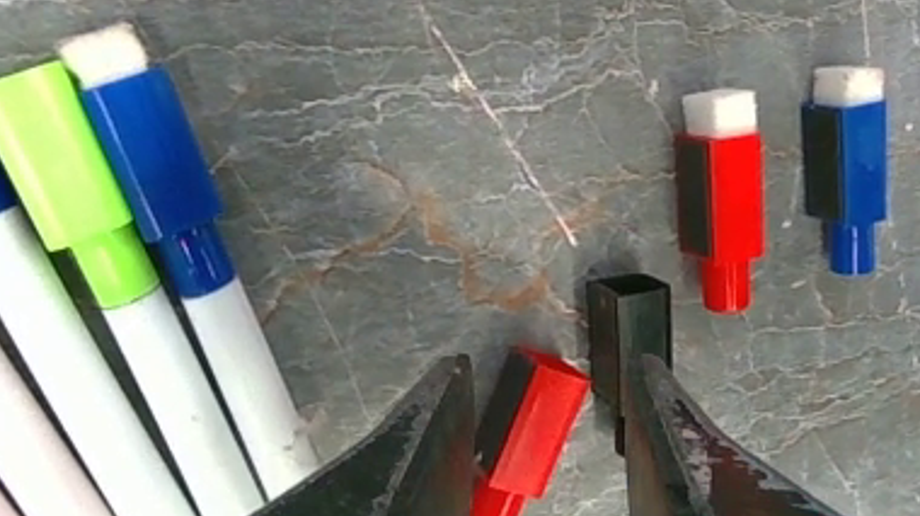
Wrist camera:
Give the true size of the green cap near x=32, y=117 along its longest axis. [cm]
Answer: 3.4 centimetres
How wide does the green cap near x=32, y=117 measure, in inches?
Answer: 0.5 inches
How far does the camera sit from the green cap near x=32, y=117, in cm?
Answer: 12.4 centimetres
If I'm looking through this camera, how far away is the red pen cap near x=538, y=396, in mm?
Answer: 163 millimetres
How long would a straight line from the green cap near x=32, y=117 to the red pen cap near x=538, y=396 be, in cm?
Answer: 8.7 centimetres
